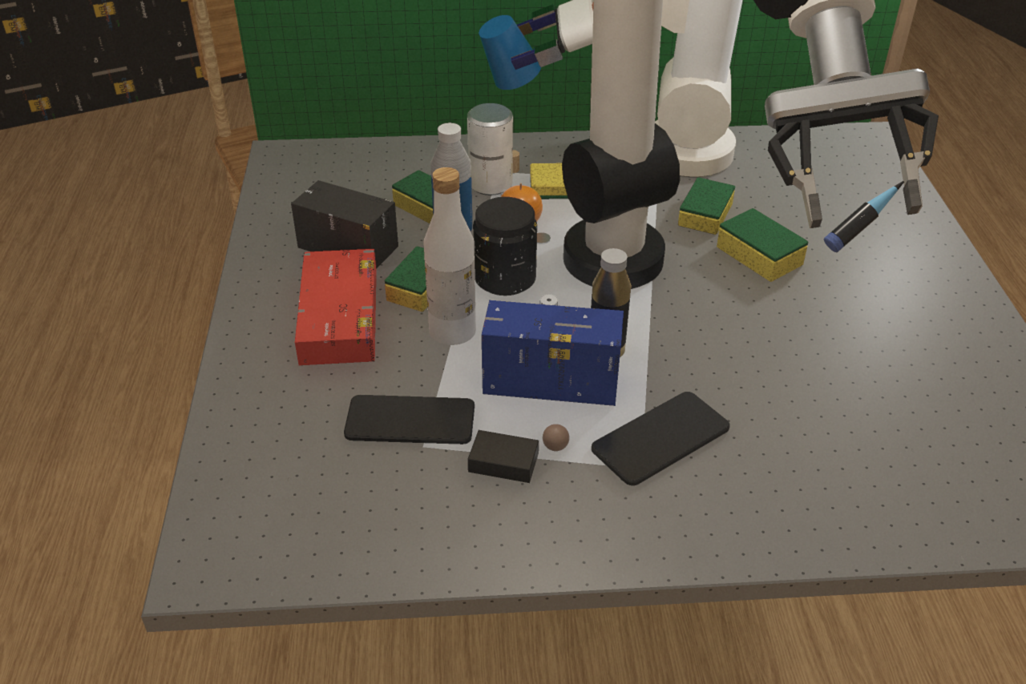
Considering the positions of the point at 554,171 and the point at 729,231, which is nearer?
the point at 729,231

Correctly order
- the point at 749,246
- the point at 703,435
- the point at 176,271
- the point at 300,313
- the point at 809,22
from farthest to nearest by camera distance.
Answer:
the point at 176,271, the point at 749,246, the point at 300,313, the point at 703,435, the point at 809,22

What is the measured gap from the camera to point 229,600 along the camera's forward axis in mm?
1045

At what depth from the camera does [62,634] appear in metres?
2.00

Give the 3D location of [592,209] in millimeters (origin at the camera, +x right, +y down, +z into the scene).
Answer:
(101, -169, 1354)

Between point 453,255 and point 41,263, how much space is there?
6.668 feet

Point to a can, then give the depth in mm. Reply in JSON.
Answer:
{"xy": [490, 147], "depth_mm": 1538}

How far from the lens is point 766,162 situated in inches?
65.82

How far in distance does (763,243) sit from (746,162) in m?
0.28

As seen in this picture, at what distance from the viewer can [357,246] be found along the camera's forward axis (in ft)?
4.71

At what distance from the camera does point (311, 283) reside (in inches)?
53.80

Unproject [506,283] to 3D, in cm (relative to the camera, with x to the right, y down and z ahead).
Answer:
(-0.8, -7.6, 139.1)

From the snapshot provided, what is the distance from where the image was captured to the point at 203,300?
9.055 ft

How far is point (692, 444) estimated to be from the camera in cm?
119.6

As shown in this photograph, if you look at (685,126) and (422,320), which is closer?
(422,320)

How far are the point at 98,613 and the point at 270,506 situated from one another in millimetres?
1099

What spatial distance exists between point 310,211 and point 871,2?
2.494 feet

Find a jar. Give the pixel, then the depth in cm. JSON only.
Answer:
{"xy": [505, 246], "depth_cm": 135.2}

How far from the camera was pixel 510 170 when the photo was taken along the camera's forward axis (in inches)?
62.48
